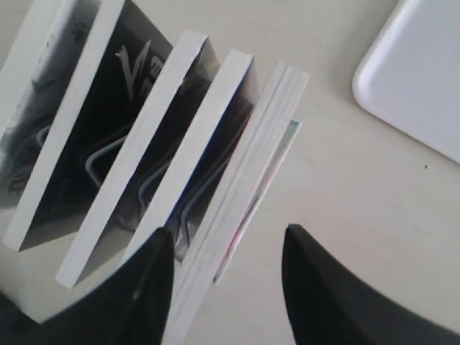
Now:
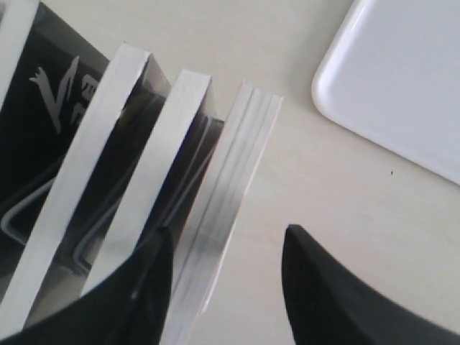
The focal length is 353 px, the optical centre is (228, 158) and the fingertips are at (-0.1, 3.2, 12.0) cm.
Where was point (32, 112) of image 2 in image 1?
[114, 80]
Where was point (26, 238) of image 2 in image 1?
[101, 183]
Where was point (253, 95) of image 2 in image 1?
[285, 72]
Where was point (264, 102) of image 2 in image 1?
[294, 78]
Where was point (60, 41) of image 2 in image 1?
[138, 28]
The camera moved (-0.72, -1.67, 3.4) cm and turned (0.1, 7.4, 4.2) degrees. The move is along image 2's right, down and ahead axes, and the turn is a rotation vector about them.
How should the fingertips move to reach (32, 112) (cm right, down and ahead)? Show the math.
Same point in image 1: (114, 80)
Lens distortion: small, but there's too little parallax to triangulate reliably
Depth by eye ≈ 15.3 cm
Right of the camera = (x − centre x) × depth ÷ focal length = (32 − 228) × 15.3 ÷ 353 = -8.5 cm
Down from the camera = (y − centre y) × depth ÷ focal length = (112 − 158) × 15.3 ÷ 353 = -2.0 cm
Offset = (right, down, depth) − fingertips = (-8.5, -2.0, 15.3) − (-0.1, 3.2, 12.0) = (-8.4, -5.2, 3.3) cm
Between the fingers? no
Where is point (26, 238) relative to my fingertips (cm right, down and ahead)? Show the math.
Same point in image 1: (101, 183)
Lens distortion: small
With the camera's turn undone = (101, 183) rotated by (-0.1, -7.4, -4.2) degrees = (49, 197)
Shift in y = 197 − 238 = -41 px
Pixels from centre = 197 − 158 = 39 px
Depth = (focal length × move down − pixels from centre × move ahead) ÷ shift = (353 × (-1.67) − 39 × 3.4) ÷ (-41) = (-589.51 − 132.6) ÷ (-41) = -722.11 ÷ (-41) = 17.6 cm
Right of the camera = (x − centre x) × depth ÷ focal length = (26 − 228) × 17.6 ÷ 353 = -10.1 cm
Down from the camera = (y − centre y) × depth ÷ focal length = (238 − 158) × 17.6 ÷ 353 = 4.0 cm
Offset = (right, down, depth) − fingertips = (-10.1, 4.0, 17.6) − (-0.1, 3.2, 12.0) = (-10.0, 0.8, 5.6) cm
Between the fingers? no
